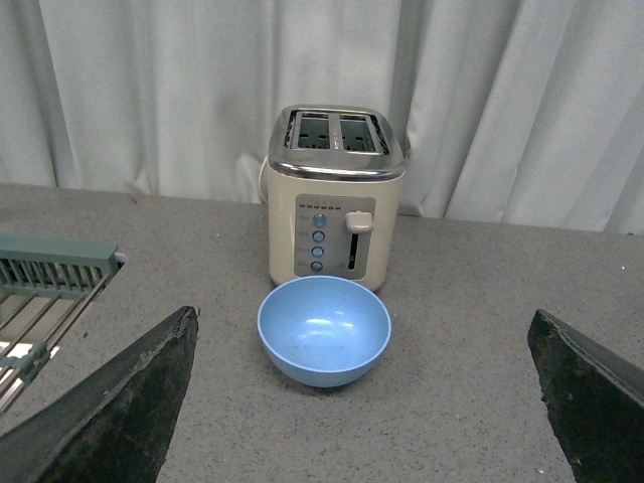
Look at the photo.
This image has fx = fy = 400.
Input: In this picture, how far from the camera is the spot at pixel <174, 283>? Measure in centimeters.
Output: 52.7 cm
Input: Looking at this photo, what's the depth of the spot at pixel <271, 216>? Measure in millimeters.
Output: 462 mm
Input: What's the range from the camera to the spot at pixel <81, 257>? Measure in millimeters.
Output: 562 mm
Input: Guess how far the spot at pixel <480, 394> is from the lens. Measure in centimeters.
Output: 40.7 cm
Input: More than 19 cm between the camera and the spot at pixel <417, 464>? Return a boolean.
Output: true
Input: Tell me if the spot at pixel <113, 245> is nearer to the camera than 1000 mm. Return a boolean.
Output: true
